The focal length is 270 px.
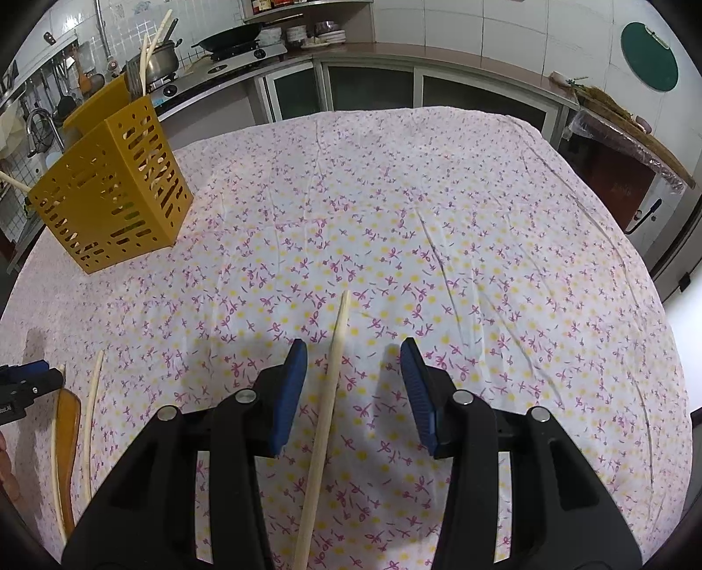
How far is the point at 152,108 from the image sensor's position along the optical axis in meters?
0.16

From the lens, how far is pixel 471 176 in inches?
8.43

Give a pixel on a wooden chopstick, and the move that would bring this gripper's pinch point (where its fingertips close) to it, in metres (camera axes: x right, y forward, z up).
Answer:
[329, 395], offset (-0.011, -0.008, -0.019)

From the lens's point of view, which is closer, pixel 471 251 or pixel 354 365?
pixel 354 365

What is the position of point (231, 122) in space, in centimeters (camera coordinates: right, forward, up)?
(-50.0, 91.7, 65.8)

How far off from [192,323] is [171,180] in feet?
0.49

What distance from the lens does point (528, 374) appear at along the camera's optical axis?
114 mm

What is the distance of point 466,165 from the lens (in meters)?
0.23

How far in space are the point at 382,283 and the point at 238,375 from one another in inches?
3.79

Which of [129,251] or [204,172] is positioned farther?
[204,172]

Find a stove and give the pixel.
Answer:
(237, 48)

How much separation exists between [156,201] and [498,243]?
270mm

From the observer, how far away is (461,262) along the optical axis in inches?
6.28

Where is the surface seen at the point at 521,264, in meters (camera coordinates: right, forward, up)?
(0.113, 0.154, 0.010)

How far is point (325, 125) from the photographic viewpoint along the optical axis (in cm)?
29.6

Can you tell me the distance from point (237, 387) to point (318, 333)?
5.4cm

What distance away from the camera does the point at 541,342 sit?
0.12 m

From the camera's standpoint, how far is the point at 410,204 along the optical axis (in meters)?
0.20

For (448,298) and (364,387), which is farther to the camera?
(448,298)
